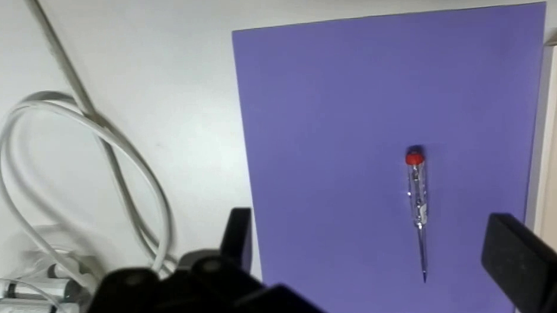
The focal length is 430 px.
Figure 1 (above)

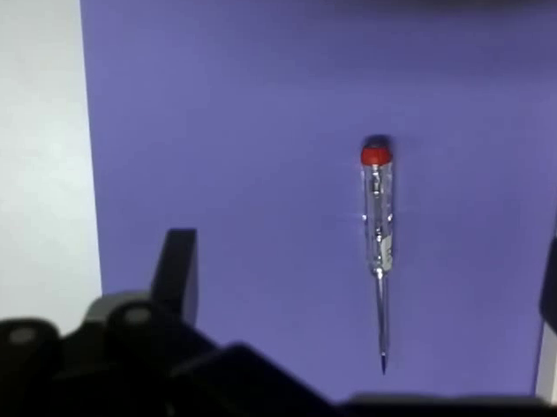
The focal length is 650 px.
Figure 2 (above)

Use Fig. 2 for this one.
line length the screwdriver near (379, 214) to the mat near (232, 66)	4 inches
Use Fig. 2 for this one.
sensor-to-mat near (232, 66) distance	13 inches
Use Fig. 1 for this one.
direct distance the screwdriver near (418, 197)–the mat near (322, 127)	4 inches
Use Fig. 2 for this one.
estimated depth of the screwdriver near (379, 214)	14 inches
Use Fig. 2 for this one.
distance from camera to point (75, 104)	14 inches
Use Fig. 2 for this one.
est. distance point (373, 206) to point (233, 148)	3 inches
